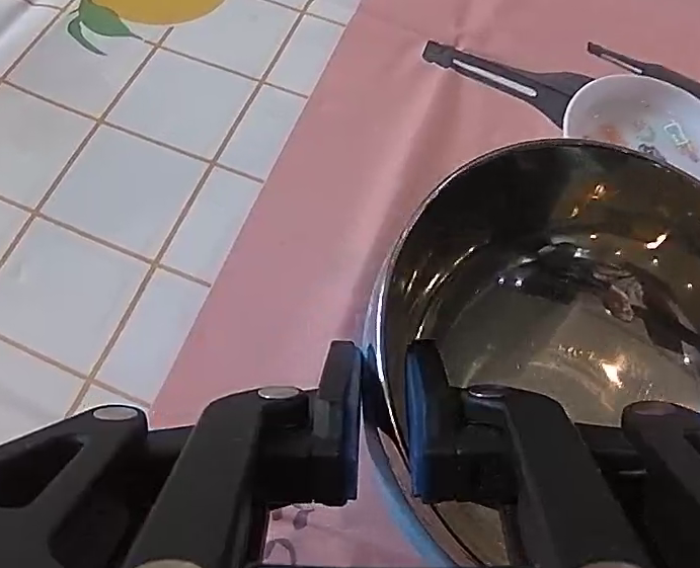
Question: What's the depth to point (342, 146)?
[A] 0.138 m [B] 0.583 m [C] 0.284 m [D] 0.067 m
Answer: C

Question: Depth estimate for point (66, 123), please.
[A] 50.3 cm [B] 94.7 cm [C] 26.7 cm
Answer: C

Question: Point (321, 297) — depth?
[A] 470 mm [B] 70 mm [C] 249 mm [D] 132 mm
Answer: C

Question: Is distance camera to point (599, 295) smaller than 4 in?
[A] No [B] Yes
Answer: A

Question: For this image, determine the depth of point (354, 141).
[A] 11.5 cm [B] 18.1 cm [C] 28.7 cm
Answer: C

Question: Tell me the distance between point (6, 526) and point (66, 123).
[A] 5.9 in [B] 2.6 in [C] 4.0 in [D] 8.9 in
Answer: D

